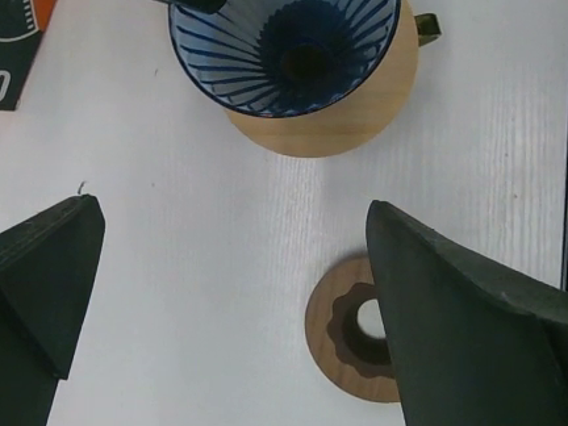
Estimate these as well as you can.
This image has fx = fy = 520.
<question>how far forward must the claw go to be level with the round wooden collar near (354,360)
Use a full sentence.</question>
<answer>In the pointing direction, the distance still to close between the jaws and the round wooden collar near (354,360) is 1.1 in.</answer>
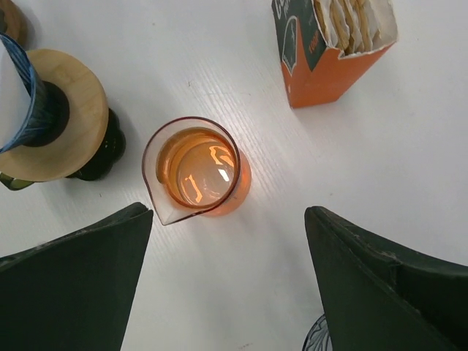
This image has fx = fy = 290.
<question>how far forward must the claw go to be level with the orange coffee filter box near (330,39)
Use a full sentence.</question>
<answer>In the pointing direction, the distance still to close between the jaws and the orange coffee filter box near (330,39) is 5.3 in.</answer>
